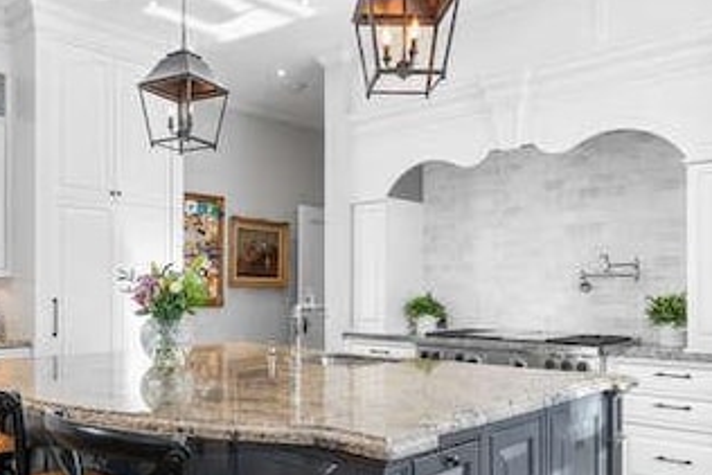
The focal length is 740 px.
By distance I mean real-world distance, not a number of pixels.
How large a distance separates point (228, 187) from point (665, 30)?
389cm

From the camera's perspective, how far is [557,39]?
16.1 ft

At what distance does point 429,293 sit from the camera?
5.97m

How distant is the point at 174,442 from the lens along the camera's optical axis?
4.95ft

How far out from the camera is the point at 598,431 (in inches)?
110

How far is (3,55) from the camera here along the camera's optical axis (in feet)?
16.2

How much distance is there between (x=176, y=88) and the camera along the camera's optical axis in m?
3.27

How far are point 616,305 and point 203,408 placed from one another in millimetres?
3793

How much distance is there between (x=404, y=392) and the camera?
2270 millimetres

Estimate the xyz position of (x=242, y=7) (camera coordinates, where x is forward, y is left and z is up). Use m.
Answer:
(4.98, 0.77, 1.51)

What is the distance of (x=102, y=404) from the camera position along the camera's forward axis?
205 centimetres

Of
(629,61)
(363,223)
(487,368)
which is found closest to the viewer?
(487,368)

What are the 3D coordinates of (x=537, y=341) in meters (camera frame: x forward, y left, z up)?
(4.61, -1.08, -0.64)

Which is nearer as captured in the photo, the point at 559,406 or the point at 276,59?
the point at 559,406

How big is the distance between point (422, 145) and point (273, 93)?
1904mm

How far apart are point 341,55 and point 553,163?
5.79 ft

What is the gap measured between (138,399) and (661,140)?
4017 millimetres

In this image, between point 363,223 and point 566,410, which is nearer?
point 566,410

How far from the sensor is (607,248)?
5.18 m

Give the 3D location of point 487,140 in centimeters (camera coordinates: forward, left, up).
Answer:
(517, -86, 63)

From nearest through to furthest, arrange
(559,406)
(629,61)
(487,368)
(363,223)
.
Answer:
(559,406), (487,368), (629,61), (363,223)

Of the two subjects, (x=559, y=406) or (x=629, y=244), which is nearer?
(x=559, y=406)

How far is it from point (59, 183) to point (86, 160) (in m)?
0.27
